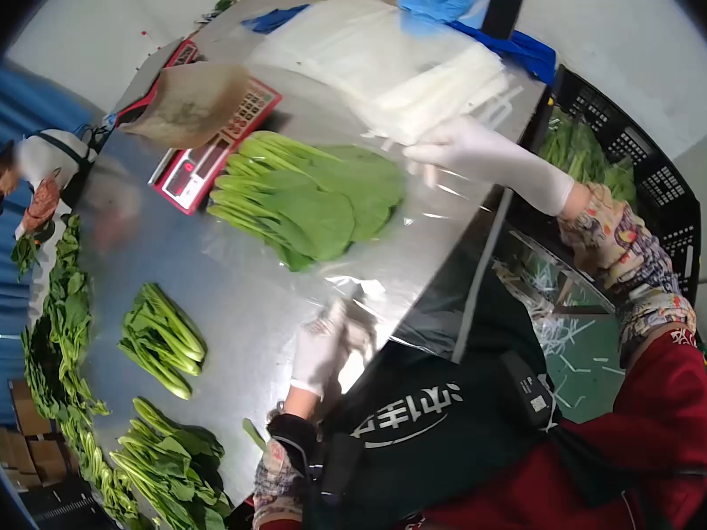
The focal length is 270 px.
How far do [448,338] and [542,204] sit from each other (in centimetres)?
21.5

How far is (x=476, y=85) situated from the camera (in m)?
0.394

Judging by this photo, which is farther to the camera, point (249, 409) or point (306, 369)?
point (249, 409)

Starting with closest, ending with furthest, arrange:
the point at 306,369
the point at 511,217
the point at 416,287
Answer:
the point at 306,369
the point at 416,287
the point at 511,217

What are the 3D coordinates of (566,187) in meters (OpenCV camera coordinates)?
(0.197, -0.073, 0.185)

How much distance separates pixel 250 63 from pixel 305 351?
0.734 m

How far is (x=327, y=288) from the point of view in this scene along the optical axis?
1.298 ft

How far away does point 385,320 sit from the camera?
0.383 metres

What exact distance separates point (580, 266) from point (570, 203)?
8.4cm

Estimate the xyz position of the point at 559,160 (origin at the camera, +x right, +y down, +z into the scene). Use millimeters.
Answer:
(506, -260, 486)

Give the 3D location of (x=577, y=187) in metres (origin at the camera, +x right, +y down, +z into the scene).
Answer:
(0.211, -0.074, 0.182)

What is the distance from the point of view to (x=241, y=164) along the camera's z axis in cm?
44.4

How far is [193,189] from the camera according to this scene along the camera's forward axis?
441 mm

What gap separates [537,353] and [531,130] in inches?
15.90

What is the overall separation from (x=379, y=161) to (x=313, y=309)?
240 mm

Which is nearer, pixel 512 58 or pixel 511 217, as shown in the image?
pixel 512 58

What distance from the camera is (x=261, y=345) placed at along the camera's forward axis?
407 millimetres

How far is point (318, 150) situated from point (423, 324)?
0.304 metres

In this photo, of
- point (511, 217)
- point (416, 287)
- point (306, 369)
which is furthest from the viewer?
point (511, 217)

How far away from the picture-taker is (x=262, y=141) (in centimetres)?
41.0

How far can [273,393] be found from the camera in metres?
0.397

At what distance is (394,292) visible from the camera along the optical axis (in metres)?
0.390
